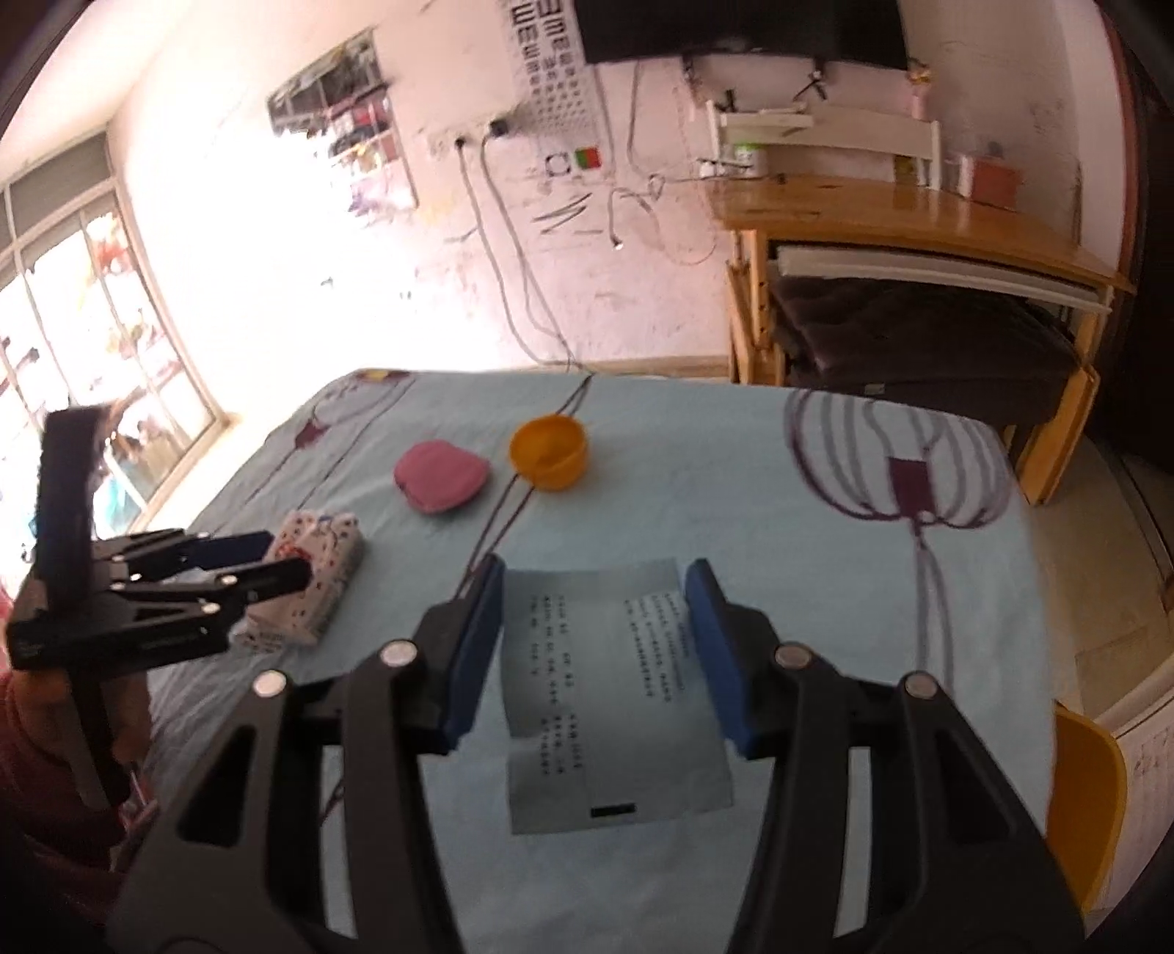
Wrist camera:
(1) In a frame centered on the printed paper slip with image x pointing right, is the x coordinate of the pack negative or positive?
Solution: negative
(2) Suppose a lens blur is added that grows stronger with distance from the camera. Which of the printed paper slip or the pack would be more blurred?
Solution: the pack
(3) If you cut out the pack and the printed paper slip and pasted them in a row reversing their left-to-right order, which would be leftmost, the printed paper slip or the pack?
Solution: the printed paper slip
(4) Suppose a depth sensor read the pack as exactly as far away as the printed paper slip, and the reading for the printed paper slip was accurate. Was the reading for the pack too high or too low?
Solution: too low
